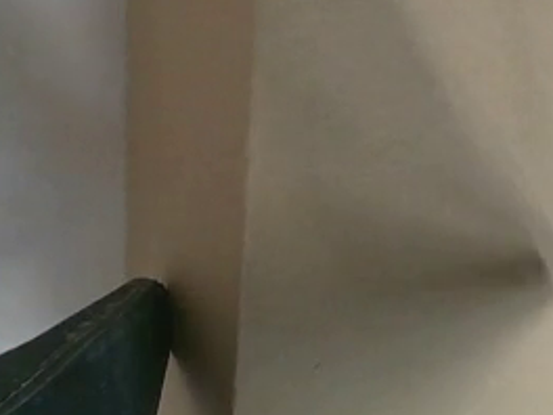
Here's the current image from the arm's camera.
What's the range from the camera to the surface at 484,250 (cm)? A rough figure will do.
14 centimeters
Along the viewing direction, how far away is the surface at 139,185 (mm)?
162 millimeters
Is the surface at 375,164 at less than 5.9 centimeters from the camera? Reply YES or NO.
NO
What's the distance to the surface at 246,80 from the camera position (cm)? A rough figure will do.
12 centimeters
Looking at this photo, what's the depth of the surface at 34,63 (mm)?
154 millimeters
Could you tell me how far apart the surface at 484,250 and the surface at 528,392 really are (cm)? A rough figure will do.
4 centimeters
